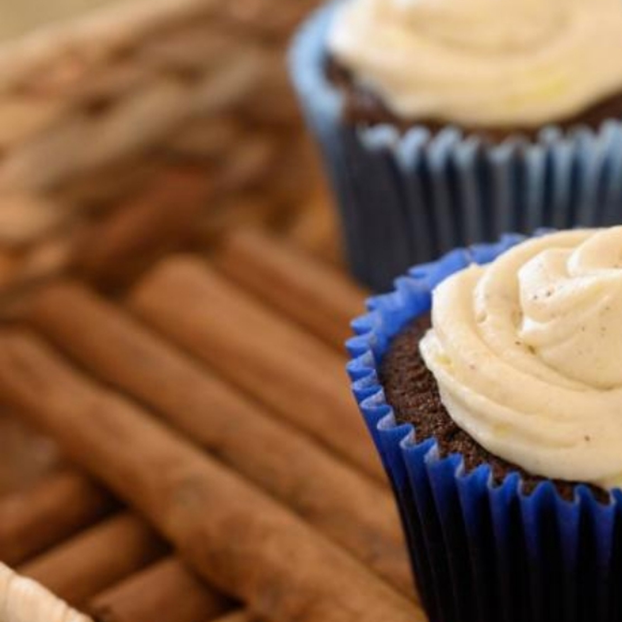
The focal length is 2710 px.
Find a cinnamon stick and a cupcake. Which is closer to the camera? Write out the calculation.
Cinnamon stick: at (223, 430), depth ≈ 43.4 cm
Cupcake: at (602, 450), depth ≈ 35.7 cm
Compare the depths: 35.7 < 43.4
Closer to the camera: cupcake
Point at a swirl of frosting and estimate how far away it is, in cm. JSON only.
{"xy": [610, 355], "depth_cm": 36.0}
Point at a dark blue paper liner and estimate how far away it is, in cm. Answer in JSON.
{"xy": [596, 548], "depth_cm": 36.4}
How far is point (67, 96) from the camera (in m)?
0.467
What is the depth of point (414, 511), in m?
0.379
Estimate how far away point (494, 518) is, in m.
0.365
